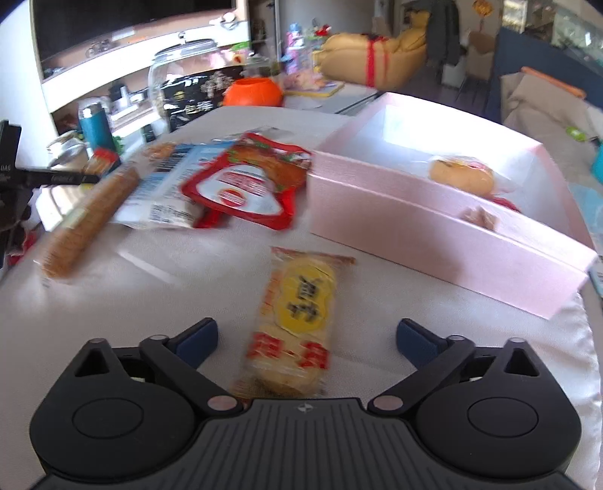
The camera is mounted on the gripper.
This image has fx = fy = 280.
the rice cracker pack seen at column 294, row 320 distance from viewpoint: 5 in
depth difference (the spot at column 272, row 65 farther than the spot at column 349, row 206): 20 in
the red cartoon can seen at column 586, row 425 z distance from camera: Can't see any red cartoon can
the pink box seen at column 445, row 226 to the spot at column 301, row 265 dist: 3 in
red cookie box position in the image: Not found
